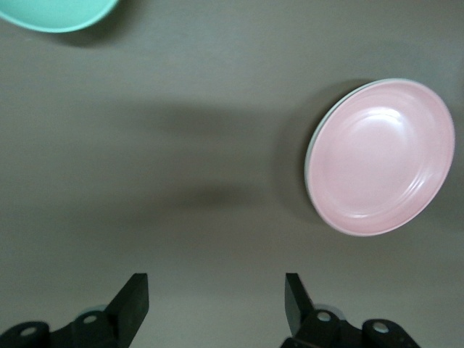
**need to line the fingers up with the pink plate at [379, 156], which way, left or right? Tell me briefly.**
Should be right.

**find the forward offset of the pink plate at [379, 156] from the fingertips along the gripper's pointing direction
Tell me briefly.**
About 211 millimeters, forward only.

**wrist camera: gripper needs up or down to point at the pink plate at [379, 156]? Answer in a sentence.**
Shift up.

